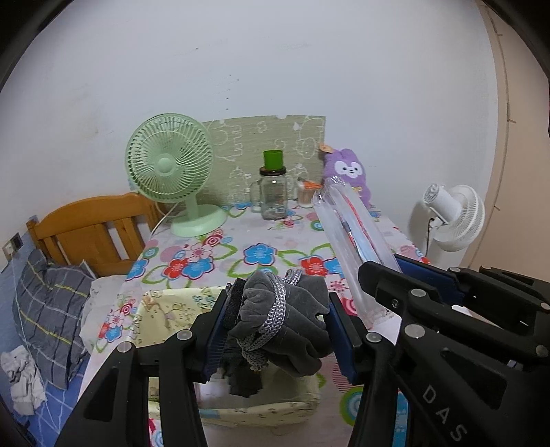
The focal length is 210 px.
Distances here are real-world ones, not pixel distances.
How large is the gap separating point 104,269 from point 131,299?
24.47 inches

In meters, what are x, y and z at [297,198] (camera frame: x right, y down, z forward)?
(0.066, -0.133, 0.668)

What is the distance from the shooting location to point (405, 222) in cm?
83.8

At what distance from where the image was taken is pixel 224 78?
47.8cm

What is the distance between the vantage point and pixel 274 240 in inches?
20.09

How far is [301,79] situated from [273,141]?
22.5 centimetres

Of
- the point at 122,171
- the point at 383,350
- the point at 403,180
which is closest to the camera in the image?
the point at 383,350

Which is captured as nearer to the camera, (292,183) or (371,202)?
(292,183)

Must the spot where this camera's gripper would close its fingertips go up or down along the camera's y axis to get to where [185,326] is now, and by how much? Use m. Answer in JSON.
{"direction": "down", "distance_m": 0.090}

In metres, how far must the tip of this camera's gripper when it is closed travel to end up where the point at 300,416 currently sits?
0.130

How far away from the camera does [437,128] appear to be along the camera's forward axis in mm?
599

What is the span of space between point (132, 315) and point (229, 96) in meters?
0.619

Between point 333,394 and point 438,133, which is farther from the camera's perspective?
point 438,133

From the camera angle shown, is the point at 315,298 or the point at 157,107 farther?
the point at 157,107

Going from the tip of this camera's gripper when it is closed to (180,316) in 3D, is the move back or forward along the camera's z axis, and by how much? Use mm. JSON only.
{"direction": "forward", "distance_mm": 129}

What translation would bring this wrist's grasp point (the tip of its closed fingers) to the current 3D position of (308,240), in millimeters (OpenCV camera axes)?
(75, -34, 370)

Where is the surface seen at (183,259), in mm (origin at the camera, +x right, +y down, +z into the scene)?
(-219, 45, 458)

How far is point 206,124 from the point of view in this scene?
55.2 cm

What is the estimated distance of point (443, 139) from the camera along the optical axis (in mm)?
625

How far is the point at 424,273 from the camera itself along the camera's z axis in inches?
3.87

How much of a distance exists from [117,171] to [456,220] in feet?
4.164

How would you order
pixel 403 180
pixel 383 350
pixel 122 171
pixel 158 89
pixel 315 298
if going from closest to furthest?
1. pixel 383 350
2. pixel 315 298
3. pixel 158 89
4. pixel 122 171
5. pixel 403 180

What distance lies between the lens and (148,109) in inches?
18.96

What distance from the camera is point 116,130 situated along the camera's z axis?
19.23 inches

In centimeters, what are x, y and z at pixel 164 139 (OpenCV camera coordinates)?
(-23.4, -21.1, 35.8)

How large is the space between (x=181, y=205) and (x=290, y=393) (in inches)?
26.01

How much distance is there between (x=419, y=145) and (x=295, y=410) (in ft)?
3.000
